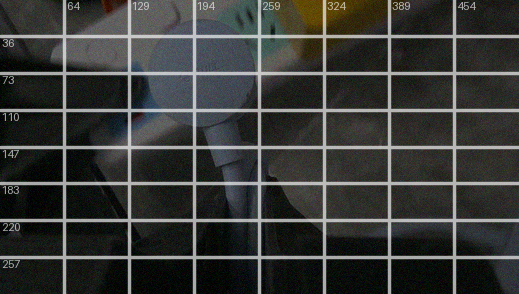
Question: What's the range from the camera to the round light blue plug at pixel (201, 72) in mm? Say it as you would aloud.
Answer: One hundred two millimetres.

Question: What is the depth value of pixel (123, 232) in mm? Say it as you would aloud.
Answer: Three hundred five millimetres.

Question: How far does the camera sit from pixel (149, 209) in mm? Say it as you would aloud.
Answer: Two hundred ninety-six millimetres.

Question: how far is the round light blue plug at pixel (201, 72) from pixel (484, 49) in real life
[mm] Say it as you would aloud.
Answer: One hundred eighty-four millimetres.

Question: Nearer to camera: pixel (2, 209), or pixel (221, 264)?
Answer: Pixel (221, 264).

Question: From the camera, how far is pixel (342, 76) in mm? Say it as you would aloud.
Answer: Two hundred thirty-one millimetres.

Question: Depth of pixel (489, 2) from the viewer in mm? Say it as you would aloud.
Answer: One hundred ninety-five millimetres.

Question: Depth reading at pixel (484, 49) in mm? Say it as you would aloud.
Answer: One hundred ninety-four millimetres.

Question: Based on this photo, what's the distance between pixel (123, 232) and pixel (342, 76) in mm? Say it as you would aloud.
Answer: Two hundred thirty-nine millimetres.

